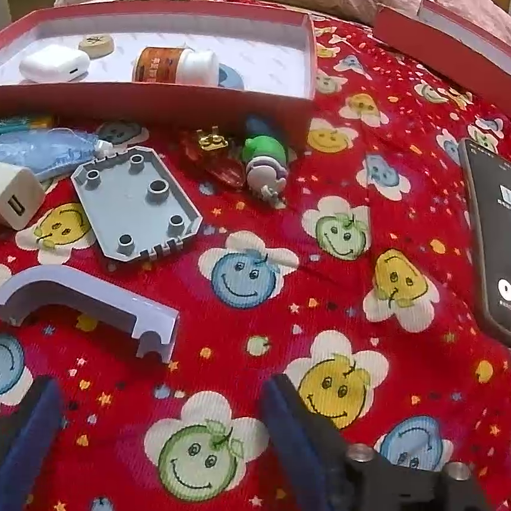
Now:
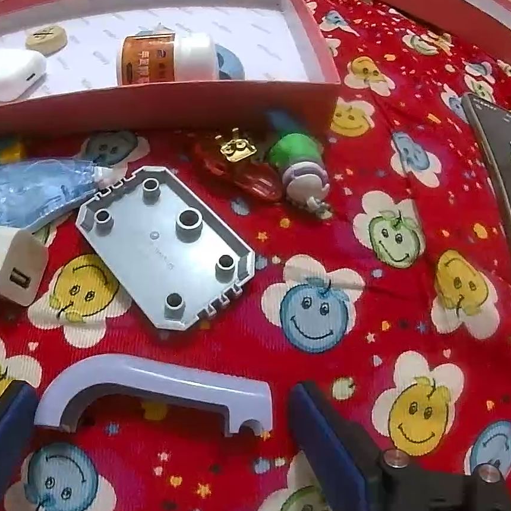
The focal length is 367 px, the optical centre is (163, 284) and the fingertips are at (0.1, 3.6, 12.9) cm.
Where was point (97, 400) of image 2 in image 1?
[45, 306]
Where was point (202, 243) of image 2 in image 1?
[164, 207]
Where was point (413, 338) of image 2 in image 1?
[340, 320]
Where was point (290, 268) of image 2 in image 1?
[233, 239]
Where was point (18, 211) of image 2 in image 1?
[32, 163]
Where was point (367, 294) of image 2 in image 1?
[300, 272]
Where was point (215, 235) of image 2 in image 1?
[176, 202]
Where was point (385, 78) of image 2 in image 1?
[381, 113]
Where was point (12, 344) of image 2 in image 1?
out of view
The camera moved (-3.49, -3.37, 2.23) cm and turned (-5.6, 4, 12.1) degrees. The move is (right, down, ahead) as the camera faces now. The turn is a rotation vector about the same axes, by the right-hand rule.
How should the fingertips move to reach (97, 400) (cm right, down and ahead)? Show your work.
Match in image 1: (45, 306)
Lens distortion: small
With the camera's turn undone = (45, 306) rotated by (5.6, -4, -12.1) degrees = (20, 298)
Shift in y = 298 − 400 = -102 px
Pixels from centre = 298 − 284 = 14 px
Depth = (focal length × move down − pixels from centre × move ahead) ÷ shift = (367 × (-3.37) − 14 × 2.23) ÷ (-102) = (-1236.79 − 31.22) ÷ (-102) = -1268.01 ÷ (-102) = 12.4 cm
Right of the camera ≈ -2.3 cm
Down from the camera ≈ 4.1 cm
Offset = (right, down, depth) − fingertips = (-2.3, 4.1, 12.4) − (0.1, 3.6, 12.9) = (-2.4, 0.5, -0.5) cm
Would the fingertips close on that exact spot? maybe
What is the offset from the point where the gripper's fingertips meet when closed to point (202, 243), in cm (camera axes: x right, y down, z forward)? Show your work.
Match in image 1: (164, 207)
Lens distortion: small
With the camera's turn undone = (164, 207) rotated by (5.6, -4, -12.1) degrees = (118, 173)
Shift in x = 118 − 202 = -84 px
Pixels from centre = 118 − 163 = -45 px
Depth = (focal length × move right − pixels from centre × move ahead) ÷ shift = (367 × (-3.49) − (-45) × 2.23) ÷ (-84) = (-1280.83 − (-100.35)) ÷ (-84) = -1180.48 ÷ (-84) = 14.1 cm
Right of the camera = (x − centre x) × depth ÷ focal length = (202 − 163) × 14.1 ÷ 367 = 1.5 cm
Down from the camera = (y − centre y) × depth ÷ focal length = (243 − 284) × 14.1 ÷ 367 = -1.6 cm
Offset = (right, down, depth) − fingertips = (1.5, -1.6, 14.1) − (0.1, 3.6, 12.9) = (1.4, -5.2, 1.2) cm
Would the fingertips close on that exact spot? no
